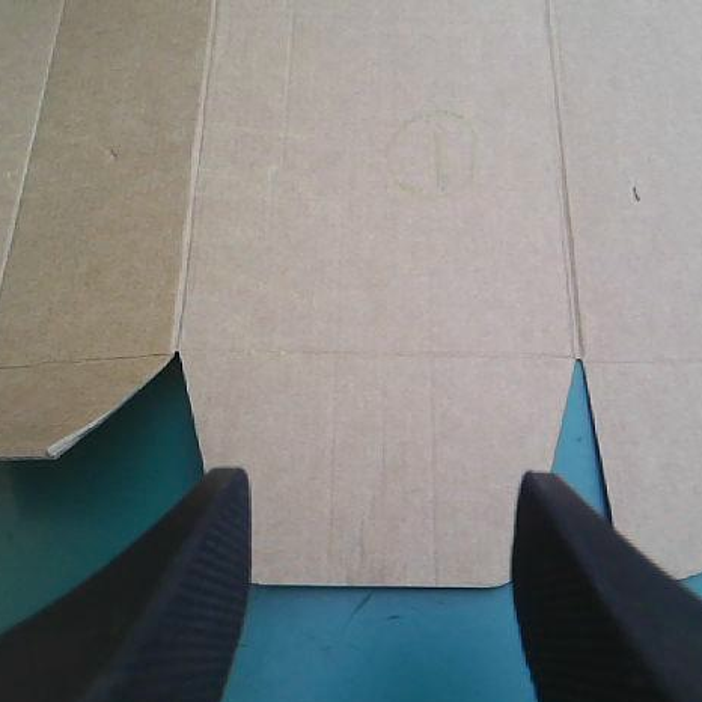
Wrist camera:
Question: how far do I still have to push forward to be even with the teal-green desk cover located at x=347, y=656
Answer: About 12.9 cm

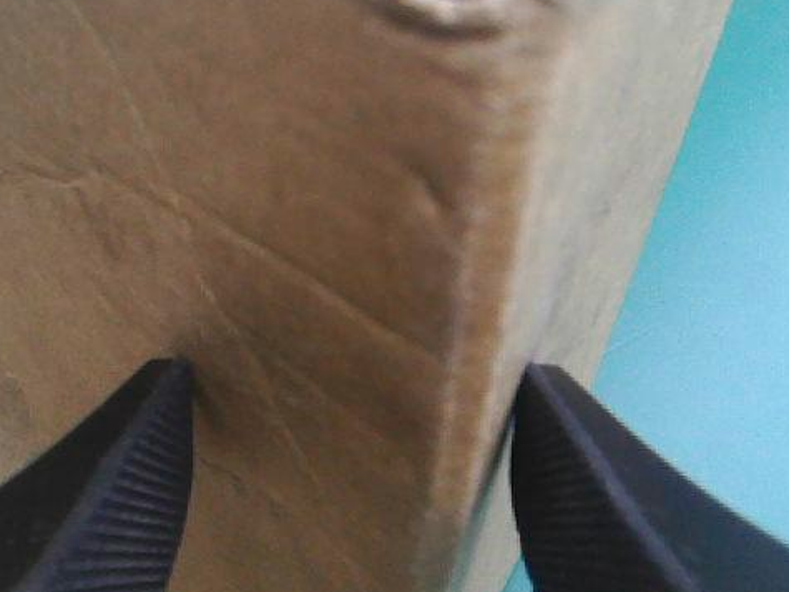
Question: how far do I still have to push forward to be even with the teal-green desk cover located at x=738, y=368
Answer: About 10.1 cm

